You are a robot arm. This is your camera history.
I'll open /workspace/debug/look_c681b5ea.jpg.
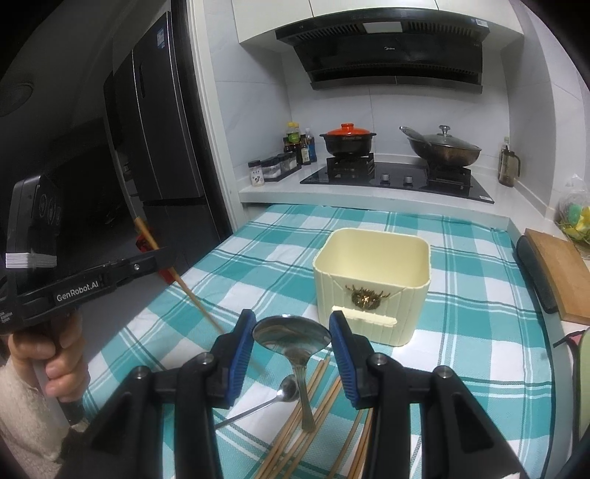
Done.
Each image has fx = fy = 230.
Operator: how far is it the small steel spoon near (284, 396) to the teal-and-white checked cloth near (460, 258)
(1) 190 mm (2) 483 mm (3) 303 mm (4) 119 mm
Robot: (2) 483 mm
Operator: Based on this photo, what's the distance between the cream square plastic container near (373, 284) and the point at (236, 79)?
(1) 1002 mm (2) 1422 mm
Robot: (1) 1002 mm
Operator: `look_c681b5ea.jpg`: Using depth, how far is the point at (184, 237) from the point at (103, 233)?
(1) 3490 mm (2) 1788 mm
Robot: (1) 3490 mm
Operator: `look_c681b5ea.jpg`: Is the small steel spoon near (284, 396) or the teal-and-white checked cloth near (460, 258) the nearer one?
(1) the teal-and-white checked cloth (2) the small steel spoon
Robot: (2) the small steel spoon
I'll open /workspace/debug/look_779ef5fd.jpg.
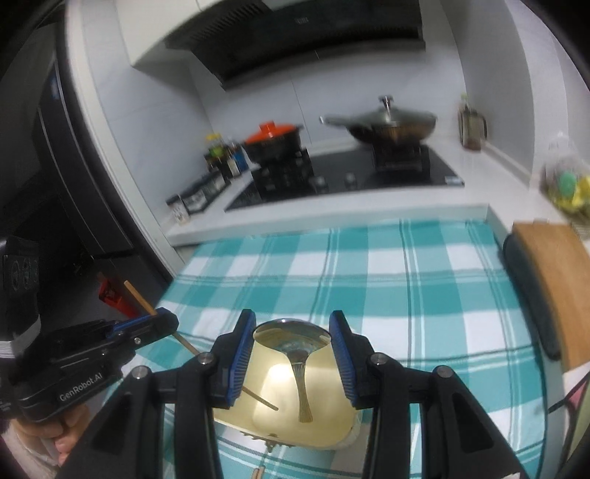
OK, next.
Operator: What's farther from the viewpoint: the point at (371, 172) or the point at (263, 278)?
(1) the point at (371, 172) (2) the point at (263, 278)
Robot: (1) the point at (371, 172)
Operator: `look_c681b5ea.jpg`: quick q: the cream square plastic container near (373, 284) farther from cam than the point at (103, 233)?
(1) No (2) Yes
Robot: (1) No
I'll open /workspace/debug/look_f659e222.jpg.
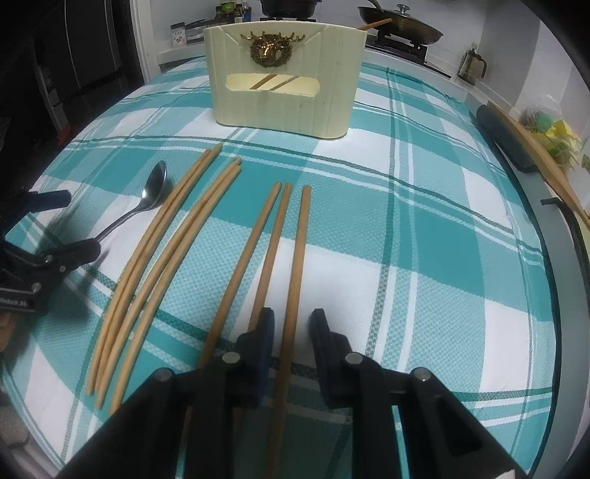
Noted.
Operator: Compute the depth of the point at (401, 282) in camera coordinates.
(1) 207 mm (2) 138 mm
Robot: (2) 138 mm
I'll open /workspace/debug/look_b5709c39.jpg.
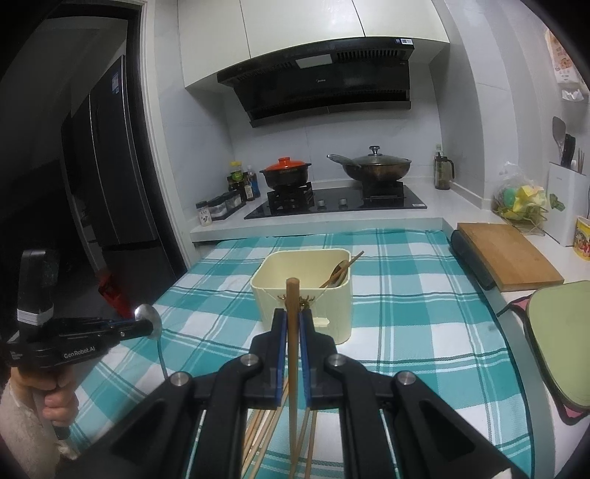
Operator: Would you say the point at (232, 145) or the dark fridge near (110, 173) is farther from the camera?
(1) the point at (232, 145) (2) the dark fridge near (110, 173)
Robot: (1) the point at (232, 145)
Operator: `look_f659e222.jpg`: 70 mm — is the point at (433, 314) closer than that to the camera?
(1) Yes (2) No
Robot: (2) No
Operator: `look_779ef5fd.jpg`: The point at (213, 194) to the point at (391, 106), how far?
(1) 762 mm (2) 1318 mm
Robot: (1) 762 mm
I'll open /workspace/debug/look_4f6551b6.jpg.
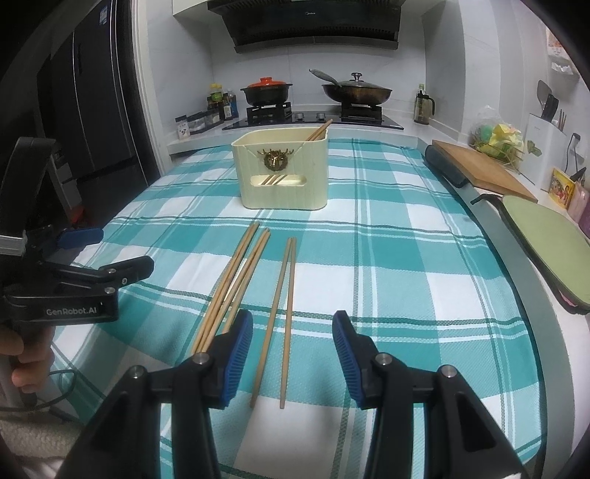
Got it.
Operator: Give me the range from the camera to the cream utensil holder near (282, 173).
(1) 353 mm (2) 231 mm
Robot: (1) 353 mm
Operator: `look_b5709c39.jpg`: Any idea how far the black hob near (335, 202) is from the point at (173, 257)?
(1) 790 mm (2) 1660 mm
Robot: (1) 790 mm
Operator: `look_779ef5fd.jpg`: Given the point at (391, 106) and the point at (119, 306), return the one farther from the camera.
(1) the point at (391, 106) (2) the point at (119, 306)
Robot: (2) the point at (119, 306)
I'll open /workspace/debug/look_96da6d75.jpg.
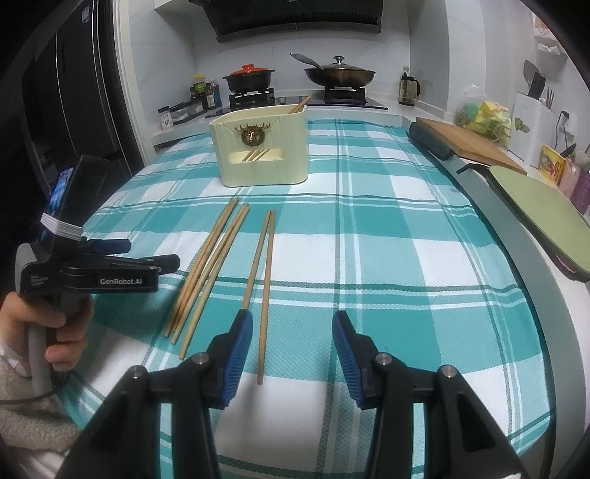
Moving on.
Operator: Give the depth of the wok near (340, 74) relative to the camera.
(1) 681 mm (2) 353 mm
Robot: (1) 681 mm
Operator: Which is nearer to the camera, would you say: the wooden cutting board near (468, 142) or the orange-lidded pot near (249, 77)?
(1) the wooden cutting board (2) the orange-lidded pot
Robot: (1) the wooden cutting board
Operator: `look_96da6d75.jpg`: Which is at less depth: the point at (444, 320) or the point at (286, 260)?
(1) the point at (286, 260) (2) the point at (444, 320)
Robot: (2) the point at (444, 320)
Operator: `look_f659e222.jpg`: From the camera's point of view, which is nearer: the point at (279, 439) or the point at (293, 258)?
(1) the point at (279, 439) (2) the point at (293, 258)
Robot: (1) the point at (279, 439)
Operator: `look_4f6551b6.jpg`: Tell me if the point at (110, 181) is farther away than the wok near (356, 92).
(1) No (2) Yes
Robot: (2) Yes
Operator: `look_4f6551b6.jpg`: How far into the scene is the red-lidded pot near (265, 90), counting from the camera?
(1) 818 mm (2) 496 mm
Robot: (1) 818 mm
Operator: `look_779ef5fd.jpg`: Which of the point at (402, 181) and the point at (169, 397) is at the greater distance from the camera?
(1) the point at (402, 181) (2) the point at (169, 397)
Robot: (1) the point at (402, 181)
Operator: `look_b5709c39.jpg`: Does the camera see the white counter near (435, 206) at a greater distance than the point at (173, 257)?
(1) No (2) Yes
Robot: (1) No
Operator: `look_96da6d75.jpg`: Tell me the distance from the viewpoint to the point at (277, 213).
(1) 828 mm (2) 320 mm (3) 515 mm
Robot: (2) 320 mm
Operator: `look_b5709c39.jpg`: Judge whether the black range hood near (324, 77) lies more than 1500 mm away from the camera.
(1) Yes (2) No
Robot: (2) No
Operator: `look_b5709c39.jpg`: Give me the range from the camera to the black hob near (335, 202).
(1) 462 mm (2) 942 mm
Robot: (2) 942 mm
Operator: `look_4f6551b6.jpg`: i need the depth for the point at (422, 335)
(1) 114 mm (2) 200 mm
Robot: (2) 200 mm
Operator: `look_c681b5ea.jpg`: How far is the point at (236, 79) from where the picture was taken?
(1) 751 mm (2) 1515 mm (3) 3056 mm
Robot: (1) 751 mm
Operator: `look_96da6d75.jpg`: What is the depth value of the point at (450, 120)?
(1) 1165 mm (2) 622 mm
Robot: (2) 622 mm
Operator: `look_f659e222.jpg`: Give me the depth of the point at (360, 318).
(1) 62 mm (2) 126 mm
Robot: (2) 126 mm
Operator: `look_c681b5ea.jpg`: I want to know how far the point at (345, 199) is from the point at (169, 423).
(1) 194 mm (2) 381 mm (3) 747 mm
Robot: (3) 747 mm
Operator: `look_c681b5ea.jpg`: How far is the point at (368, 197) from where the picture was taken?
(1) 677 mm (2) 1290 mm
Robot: (1) 677 mm
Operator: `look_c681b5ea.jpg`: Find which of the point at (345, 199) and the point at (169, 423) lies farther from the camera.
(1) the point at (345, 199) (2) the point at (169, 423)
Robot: (1) the point at (345, 199)
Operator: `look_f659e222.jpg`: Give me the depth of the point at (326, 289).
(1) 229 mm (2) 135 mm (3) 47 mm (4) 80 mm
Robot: (2) 135 mm
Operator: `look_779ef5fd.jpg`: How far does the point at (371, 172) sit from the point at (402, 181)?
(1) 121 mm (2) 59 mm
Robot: (1) 121 mm
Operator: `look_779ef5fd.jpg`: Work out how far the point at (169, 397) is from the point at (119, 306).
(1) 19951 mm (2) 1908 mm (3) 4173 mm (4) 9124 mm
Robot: (2) 1908 mm
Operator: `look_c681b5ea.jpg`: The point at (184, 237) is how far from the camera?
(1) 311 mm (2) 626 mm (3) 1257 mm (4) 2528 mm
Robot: (3) 1257 mm
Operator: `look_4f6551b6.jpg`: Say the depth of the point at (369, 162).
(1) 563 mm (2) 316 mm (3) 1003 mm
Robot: (1) 563 mm
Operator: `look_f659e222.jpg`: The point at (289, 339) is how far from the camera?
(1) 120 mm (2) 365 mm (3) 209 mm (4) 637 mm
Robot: (1) 120 mm
